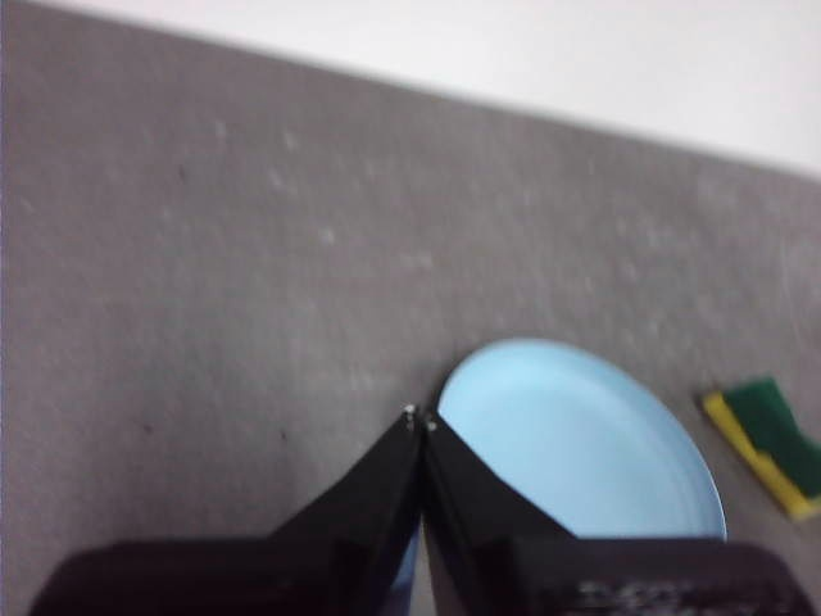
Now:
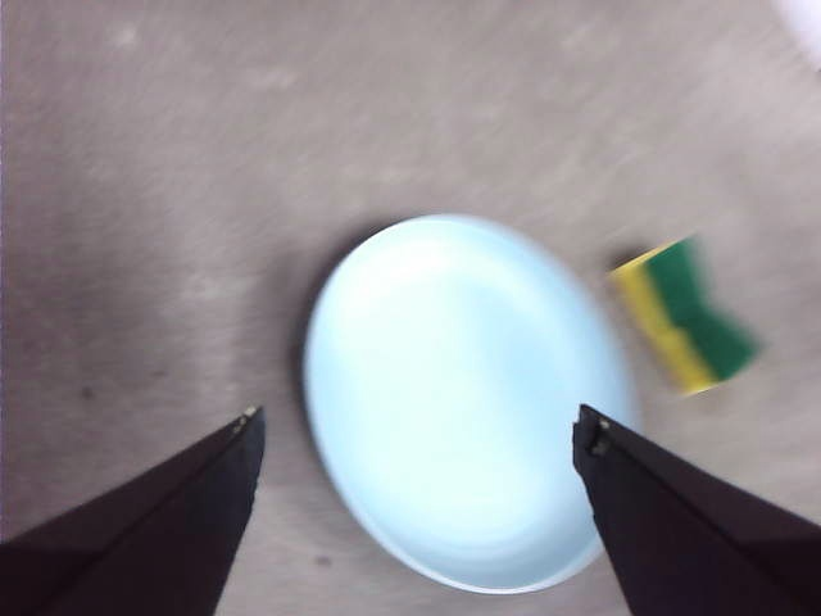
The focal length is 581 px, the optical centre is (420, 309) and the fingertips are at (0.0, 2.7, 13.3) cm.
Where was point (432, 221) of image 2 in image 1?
[533, 345]
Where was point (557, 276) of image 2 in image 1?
[643, 393]
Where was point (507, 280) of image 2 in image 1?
[597, 396]
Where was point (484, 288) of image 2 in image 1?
[576, 399]
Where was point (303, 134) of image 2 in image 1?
[438, 293]
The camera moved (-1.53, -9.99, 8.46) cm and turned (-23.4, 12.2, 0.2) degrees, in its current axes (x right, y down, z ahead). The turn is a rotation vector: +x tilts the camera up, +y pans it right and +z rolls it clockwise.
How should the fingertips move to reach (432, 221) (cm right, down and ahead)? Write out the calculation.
Same point in image 1: (533, 345)
Lens distortion: small
Without the rotation = (533, 345) rotated by (23.4, -12.2, -0.2) degrees = (409, 100)
Parallax in y = 100 − 221 = -121 px
Pixels from centre = 100 − 309 = -209 px
Depth = (focal length × move down − pixels from centre × move ahead) / parallax = (581 × (-9.99) − (-209) × 8.46) / (-121) = (-5804.19 − (-1768.14)) / (-121) = -4036.05 / (-121) = 33.4 cm
Right of the camera = (x − centre x) × depth / focal length = (432 − 420) × 33.4 / 581 = 0.7 cm
Down from the camera = (y − centre y) × depth / focal length = (221 − 309) × 33.4 / 581 = -5.1 cm
From the fingertips = (right, down, depth) − fingertips = (0.7, -5.1, 33.4) − (0.0, 2.7, 13.3) = (0.7, -7.8, 20.1) cm
Between the fingers? no
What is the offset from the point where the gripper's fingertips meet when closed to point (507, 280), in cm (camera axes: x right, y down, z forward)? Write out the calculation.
Same point in image 1: (597, 396)
Lens distortion: small
Without the rotation = (597, 396) rotated by (23.4, -12.2, -0.2) degrees = (469, 155)
Parallax in y = 155 − 280 = -125 px
Pixels from centre = 155 − 309 = -154 px
Depth = (focal length × move down − pixels from centre × move ahead) / parallax = (581 × (-9.99) − (-154) × 8.46) / (-125) = (-5804.19 − (-1302.84)) / (-125) = -4501.35 / (-125) = 36.0 cm
Right of the camera = (x − centre x) × depth / focal length = (507 − 420) × 36.0 / 581 = 5.4 cm
Down from the camera = (y − centre y) × depth / focal length = (280 − 309) × 36.0 / 581 = -1.8 cm
From the fingertips = (right, down, depth) − fingertips = (5.4, -1.8, 36.0) − (0.0, 2.7, 13.3) = (5.4, -4.5, 22.7) cm
Between the fingers? no
